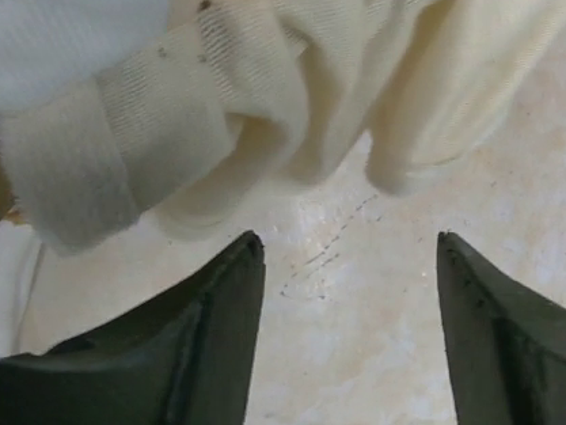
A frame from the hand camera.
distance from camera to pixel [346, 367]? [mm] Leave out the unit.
272
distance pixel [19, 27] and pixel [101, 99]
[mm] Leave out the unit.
16
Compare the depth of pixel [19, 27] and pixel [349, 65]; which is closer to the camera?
pixel [19, 27]
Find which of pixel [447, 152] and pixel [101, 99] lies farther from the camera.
pixel [447, 152]
